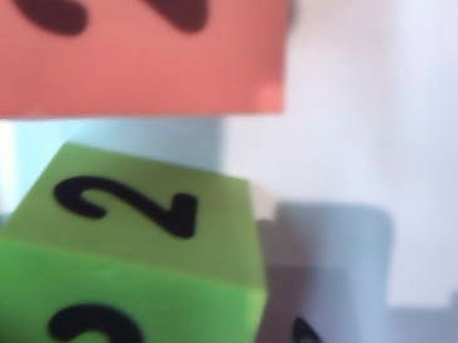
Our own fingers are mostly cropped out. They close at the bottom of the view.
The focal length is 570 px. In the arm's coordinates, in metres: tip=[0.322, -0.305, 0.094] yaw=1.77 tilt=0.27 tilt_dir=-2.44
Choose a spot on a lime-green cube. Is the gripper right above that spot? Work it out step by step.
Lime-green cube: at (123, 290)
Spot straight below the gripper: (125, 308)
Error right in the image: about -0.001 m
Error up in the image: about 0.004 m
Image right, in the arm's axes = (cos(yaw), sin(yaw)) = (cos(1.77), sin(1.77)) = (-0.198, 0.980)
Image up, in the arm's axes = (-sin(yaw), cos(yaw)) = (-0.980, -0.198)
Move = error right * image right + error up * image up = -0.001 * (-0.198, 0.980) + 0.004 * (-0.980, -0.198) = (-0.004, -0.002) m
Target = tip + move = (0.322, -0.305) + (-0.004, -0.002) = (0.318, -0.307) m
Distance to move = sqrt((-0.004)^2 + (-0.002)^2) = 0.004 m
Lined up (within 0.02 m)? 0.004 < 0.02, so yes
